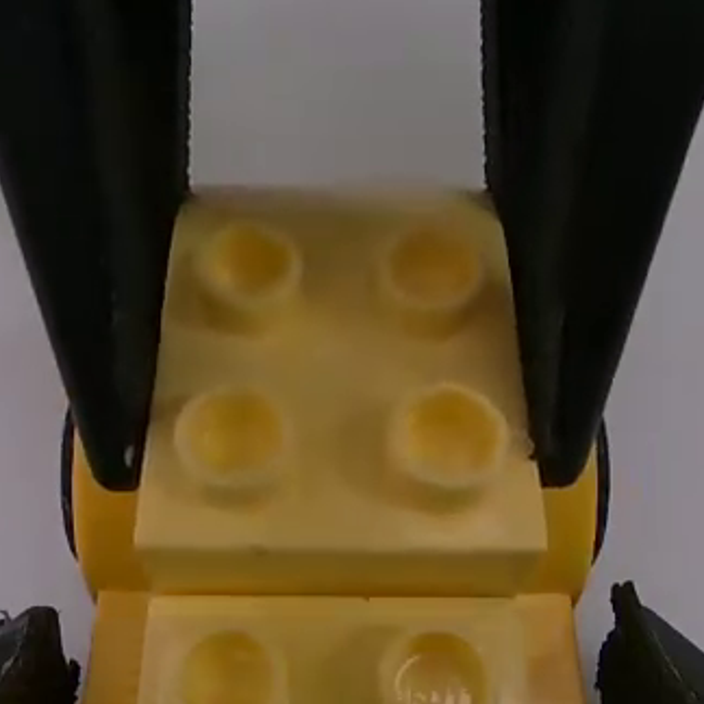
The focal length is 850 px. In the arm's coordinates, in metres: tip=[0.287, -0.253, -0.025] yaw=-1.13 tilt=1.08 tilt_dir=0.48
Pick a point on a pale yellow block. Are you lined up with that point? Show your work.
Pale yellow block: at (340, 376)
Where the gripper would land if lowered straight down: (322, 659)
Offset right in the picture ≈ 0.004 m
Offset up in the picture ≈ 0.014 m
Picture right, in the arm's axes = (cos(yaw), sin(yaw)) = (cos(-1.13), sin(-1.13)) = (0.427, -0.904)
Picture up, in the arm's axes = (-sin(yaw), cos(yaw)) = (0.904, 0.427)
Move = offset right × picture right + offset up × picture up = 0.004 × (0.427, -0.904) + 0.014 × (0.904, 0.427) = (0.014, 0.002) m
New position = tip + move = (0.287, -0.253) + (0.014, 0.002) = (0.301, -0.251) m
Distance to move = √(0.014² + 0.002²) = 0.014 m
Lined up (within 0.02 m)? 0.014 < 0.02, so yes
